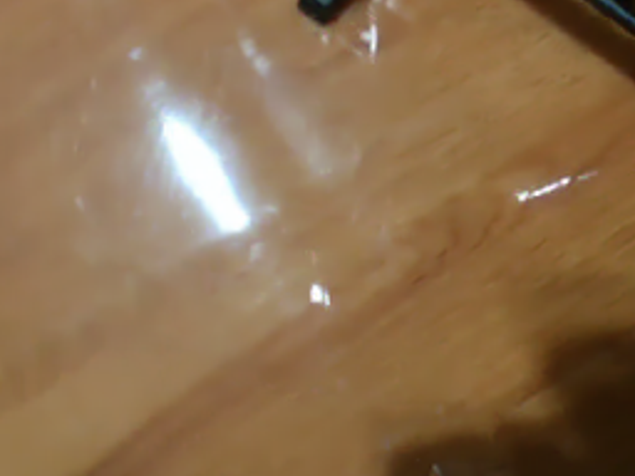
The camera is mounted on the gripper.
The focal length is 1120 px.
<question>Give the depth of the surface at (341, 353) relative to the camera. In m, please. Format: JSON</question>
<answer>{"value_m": 0.438}</answer>
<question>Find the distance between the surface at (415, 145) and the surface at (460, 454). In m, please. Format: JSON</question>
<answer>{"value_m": 0.122}</answer>
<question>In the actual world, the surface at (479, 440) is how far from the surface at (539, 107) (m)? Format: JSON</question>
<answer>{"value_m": 0.131}</answer>
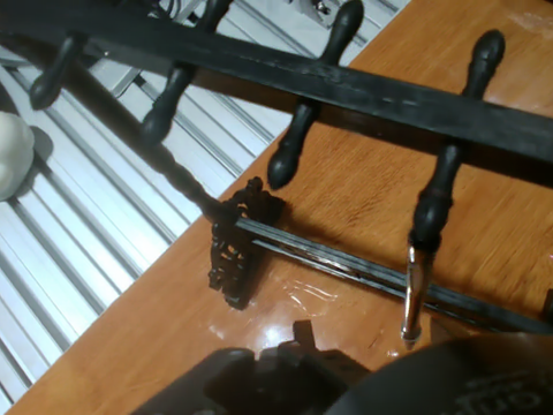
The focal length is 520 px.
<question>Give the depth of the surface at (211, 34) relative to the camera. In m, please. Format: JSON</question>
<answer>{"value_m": 0.131}</answer>
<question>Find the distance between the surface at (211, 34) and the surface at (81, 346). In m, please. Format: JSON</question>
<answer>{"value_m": 0.420}</answer>
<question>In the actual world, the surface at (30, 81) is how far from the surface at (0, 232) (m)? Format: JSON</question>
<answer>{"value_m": 0.174}</answer>
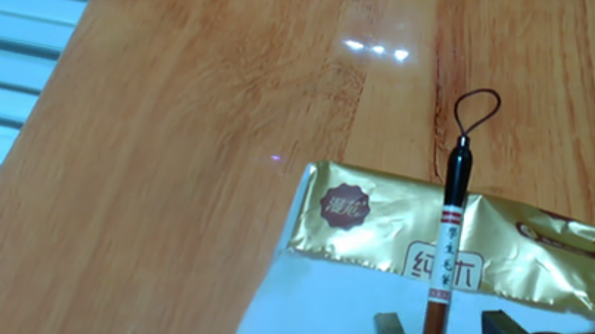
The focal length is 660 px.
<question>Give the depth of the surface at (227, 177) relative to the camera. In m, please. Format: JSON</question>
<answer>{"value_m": 0.327}</answer>
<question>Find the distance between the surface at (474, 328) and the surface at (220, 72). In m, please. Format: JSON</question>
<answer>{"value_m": 0.195}</answer>
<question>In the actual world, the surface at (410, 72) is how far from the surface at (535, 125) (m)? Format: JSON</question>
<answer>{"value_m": 0.068}</answer>
